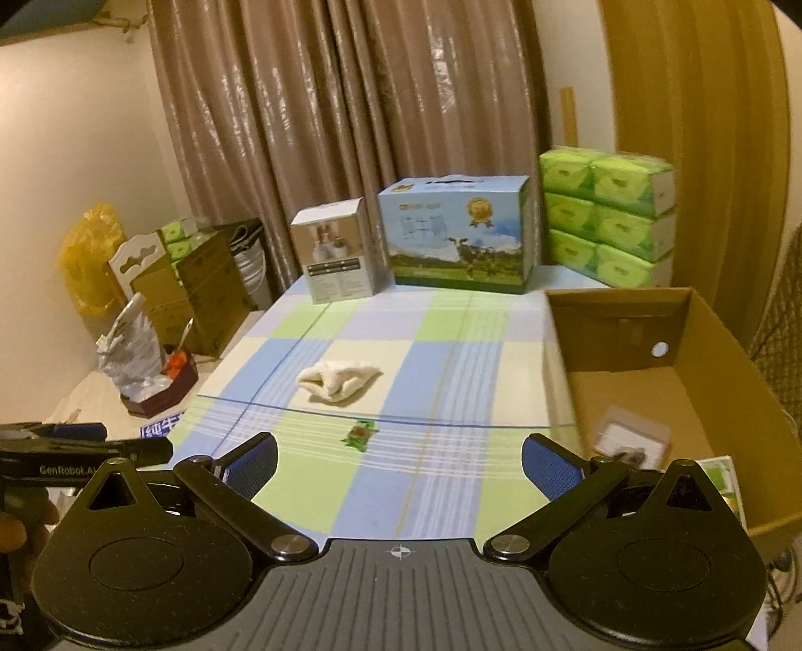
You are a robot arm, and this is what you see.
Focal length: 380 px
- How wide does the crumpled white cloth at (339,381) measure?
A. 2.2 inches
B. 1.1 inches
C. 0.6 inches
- A. 2.2 inches
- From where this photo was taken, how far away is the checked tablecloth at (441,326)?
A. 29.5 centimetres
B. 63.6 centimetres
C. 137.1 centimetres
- B. 63.6 centimetres
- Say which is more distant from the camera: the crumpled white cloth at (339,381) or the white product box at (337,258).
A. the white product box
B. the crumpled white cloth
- A. the white product box
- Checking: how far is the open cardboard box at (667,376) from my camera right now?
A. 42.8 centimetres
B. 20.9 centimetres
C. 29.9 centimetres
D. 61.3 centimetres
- A. 42.8 centimetres
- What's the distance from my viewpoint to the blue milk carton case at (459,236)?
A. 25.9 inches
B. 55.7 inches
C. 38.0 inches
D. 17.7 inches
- A. 25.9 inches
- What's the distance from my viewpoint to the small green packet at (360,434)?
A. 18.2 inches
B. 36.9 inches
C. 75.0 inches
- A. 18.2 inches
